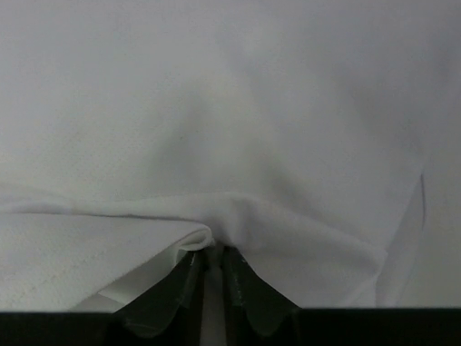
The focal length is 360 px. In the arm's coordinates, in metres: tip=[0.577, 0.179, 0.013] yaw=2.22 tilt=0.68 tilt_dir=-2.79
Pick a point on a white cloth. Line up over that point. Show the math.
White cloth: at (197, 96)
Going straight down, the gripper lands at: (211, 254)
Error right in the image: about -0.003 m
Error up in the image: about 0.064 m
Image right, in the arm's axes = (cos(yaw), sin(yaw)) = (cos(2.22), sin(2.22)) = (-0.605, 0.797)
Image up, in the arm's axes = (-sin(yaw), cos(yaw)) = (-0.797, -0.605)
Move = error right * image right + error up * image up = -0.003 * (-0.605, 0.797) + 0.064 * (-0.797, -0.605) = (-0.049, -0.041) m
New position = tip + move = (0.577, 0.179) + (-0.049, -0.041) = (0.528, 0.138) m
Length of the move = sqrt((-0.049)^2 + (-0.041)^2) = 0.064 m
Already lined up (within 0.02 m)? 0.064 >= 0.02, so no
